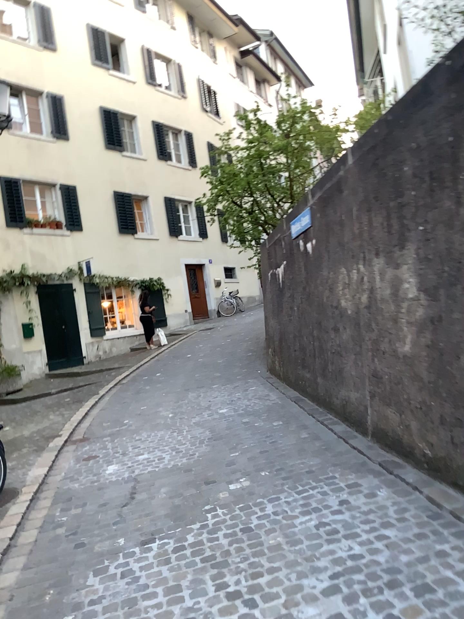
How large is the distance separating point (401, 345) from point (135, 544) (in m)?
2.18

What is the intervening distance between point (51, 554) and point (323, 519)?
5.44 ft

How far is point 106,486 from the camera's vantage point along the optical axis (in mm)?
4164

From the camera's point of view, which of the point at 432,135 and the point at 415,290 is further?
the point at 415,290

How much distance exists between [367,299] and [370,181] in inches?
37.0

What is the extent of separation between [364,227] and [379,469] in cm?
186

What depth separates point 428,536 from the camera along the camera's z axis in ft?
8.72

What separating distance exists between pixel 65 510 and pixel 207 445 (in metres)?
1.47

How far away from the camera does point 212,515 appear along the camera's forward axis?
331 centimetres

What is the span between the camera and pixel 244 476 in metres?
3.90

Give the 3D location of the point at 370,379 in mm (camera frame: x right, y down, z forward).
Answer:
(1130, 625, 4184)

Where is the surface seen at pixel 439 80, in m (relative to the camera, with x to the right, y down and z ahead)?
(1.22, -1.31, 3.01)

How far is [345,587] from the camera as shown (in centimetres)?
232

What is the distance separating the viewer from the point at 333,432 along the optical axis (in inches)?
181

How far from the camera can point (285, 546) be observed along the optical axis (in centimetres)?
277

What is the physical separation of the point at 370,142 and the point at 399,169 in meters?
0.59

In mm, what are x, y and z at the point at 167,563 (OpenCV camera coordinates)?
(-347, 1409, 2781)

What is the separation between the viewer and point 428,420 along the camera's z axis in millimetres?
3320

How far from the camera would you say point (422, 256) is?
10.9 feet
